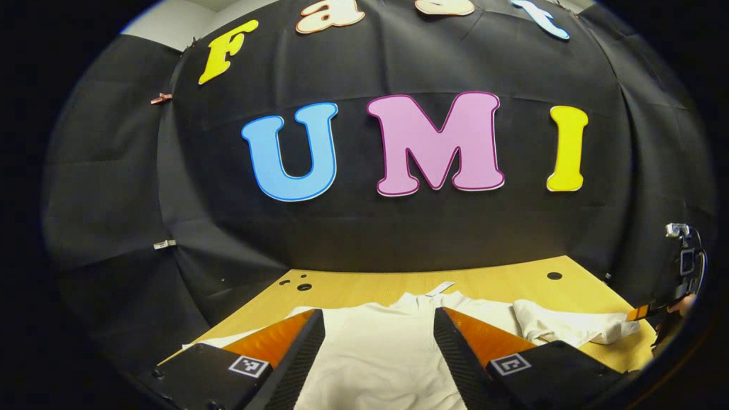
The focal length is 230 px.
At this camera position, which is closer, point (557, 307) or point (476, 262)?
point (557, 307)

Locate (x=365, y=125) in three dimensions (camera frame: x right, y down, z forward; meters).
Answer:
(0.001, -0.247, 0.589)

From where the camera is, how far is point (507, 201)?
567 millimetres

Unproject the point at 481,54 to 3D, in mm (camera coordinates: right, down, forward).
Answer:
(328, -501, 450)

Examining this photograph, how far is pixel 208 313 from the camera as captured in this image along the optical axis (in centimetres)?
69.1

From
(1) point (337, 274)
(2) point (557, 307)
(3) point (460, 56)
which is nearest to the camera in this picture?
(2) point (557, 307)

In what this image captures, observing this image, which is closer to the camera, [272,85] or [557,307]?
[557,307]

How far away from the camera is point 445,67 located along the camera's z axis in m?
0.49

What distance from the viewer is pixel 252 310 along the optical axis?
1.871ft

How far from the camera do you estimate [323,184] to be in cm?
66.4

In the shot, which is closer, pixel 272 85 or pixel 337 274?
pixel 272 85

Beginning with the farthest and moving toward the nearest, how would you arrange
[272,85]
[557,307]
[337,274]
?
[337,274]
[272,85]
[557,307]

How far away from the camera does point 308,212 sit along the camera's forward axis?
713mm

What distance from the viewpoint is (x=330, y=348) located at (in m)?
0.39

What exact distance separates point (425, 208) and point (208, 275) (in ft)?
2.92

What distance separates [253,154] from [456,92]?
25.59 inches

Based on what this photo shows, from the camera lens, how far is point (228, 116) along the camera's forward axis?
2.122 feet

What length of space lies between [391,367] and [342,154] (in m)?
0.60

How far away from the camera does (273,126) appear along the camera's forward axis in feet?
2.06

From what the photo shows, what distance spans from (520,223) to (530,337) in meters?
0.41

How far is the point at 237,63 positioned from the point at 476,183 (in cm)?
95.6

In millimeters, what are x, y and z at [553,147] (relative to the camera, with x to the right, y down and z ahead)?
(556, -203, 479)

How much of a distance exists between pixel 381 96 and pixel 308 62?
0.909ft
